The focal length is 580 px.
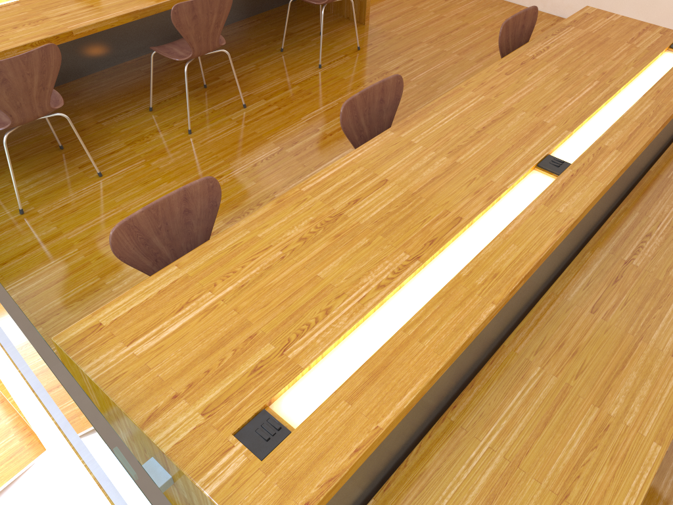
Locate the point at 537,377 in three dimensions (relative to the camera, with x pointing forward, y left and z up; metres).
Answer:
(1.76, -0.61, -0.38)

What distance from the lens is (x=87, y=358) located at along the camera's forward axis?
54.3 inches

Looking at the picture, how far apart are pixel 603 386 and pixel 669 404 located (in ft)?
0.61

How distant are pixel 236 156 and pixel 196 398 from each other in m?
1.99

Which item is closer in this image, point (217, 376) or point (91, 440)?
point (91, 440)

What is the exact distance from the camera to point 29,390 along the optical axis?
7.50 ft

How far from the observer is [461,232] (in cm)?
179

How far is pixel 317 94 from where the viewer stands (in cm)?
363

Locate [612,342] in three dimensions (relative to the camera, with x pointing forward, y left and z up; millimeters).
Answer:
(1873, -886, -290)

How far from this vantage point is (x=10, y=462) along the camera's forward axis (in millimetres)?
4939

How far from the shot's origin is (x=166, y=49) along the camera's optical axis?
316 centimetres

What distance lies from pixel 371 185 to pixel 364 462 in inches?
36.5

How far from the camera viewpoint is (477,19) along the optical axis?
4632mm

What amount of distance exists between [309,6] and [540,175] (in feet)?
10.9

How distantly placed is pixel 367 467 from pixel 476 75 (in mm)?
1823

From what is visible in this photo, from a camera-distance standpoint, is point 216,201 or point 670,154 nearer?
point 216,201

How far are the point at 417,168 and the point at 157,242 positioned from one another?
0.89 meters

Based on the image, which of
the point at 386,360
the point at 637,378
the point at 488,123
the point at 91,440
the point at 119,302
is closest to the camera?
the point at 91,440

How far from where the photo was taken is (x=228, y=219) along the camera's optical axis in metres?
2.71

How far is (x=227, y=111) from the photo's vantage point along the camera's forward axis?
11.3 ft

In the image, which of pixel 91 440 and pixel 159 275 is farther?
pixel 159 275

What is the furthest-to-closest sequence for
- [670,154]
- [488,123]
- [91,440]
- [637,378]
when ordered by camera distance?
[670,154] > [488,123] > [637,378] > [91,440]

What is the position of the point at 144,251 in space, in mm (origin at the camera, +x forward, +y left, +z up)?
(1707, 561, 3)
